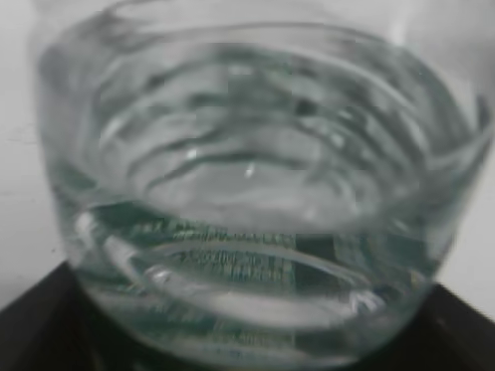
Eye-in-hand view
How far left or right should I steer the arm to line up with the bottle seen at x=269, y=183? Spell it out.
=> Fourteen millimetres right
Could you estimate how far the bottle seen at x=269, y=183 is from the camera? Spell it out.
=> One hundred ninety-five millimetres
